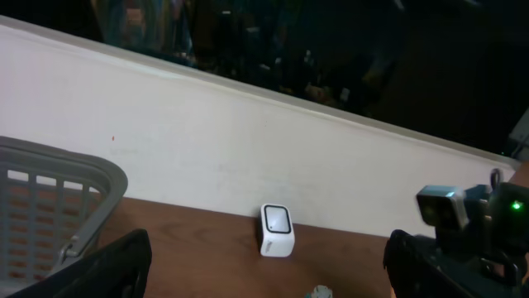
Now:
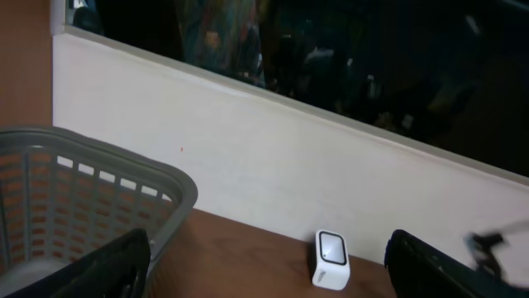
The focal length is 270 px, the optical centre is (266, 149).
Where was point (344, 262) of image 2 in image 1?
[289, 231]
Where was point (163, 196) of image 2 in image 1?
[90, 189]
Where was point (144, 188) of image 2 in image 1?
[66, 183]
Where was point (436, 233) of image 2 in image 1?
[370, 195]
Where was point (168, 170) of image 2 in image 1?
[91, 161]
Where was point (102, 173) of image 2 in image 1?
[11, 172]
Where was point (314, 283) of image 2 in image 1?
[262, 254]
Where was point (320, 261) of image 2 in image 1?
[266, 233]
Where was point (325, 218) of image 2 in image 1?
[271, 193]
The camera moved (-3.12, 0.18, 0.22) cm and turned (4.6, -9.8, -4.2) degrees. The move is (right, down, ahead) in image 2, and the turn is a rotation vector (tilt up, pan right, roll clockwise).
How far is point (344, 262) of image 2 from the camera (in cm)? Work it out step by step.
In image 1: (289, 231)
Lens distortion: small
Corrected for the turn = (289, 231) rotated by (-4.6, 9.8, 4.2) degrees = (331, 261)
Disparity in x = 331 - 344 = -13 px
Pixels from centre = 331 - 266 = 65 px
Depth = (focal length * move right - pixels from centre * move ahead) / disparity = (270 * (-3.12) - 65 * 0.22) / (-13) = (-842.4 - 14.3) / (-13) = -856.7 / (-13) = 65.9 cm
